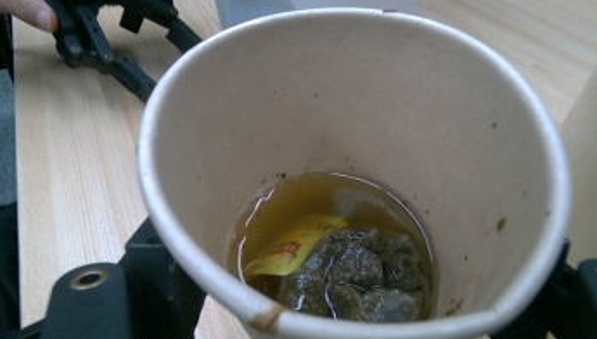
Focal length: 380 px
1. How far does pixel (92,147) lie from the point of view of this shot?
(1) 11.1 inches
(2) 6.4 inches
(1)
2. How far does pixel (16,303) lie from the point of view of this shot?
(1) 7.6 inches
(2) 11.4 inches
(2)
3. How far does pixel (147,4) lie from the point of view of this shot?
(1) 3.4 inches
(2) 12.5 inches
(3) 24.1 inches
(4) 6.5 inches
(2)
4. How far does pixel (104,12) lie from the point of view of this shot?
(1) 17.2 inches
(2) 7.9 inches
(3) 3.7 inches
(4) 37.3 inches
(1)
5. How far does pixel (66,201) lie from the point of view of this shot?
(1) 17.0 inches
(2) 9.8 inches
(2)
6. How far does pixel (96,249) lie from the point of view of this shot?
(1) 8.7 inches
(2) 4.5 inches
(1)
